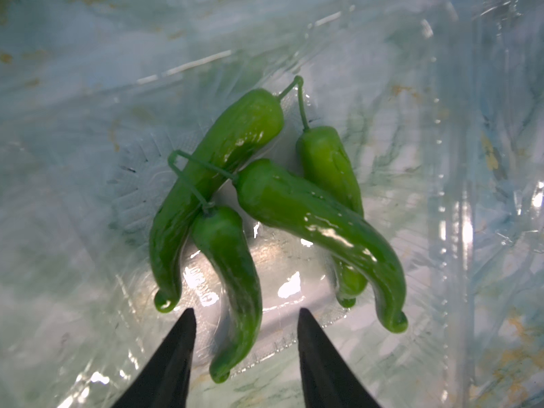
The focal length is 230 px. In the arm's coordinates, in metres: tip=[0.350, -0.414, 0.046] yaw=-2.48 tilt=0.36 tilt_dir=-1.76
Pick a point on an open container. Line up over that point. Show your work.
Open container: at (74, 219)
Where the gripper would land: (236, 309)
Offset right in the image ~ -0.065 m
Offset up in the image ~ 0.039 m
Image right, in the arm's axes = (cos(yaw), sin(yaw)) = (cos(-2.48), sin(-2.48)) = (-0.789, -0.614)
Image up, in the arm's axes = (-sin(yaw), cos(yaw)) = (0.614, -0.789)
Move = offset right * image right + offset up * image up = -0.065 * (-0.789, -0.614) + 0.039 * (0.614, -0.789) = (0.075, 0.009) m
New position = tip + move = (0.350, -0.414) + (0.075, 0.009) = (0.425, -0.405) m
Distance to move = sqrt(0.075**2 + 0.009**2) = 0.076 m
Lined up before the move (within 0.02 m)? 0.076 >= 0.02, so no
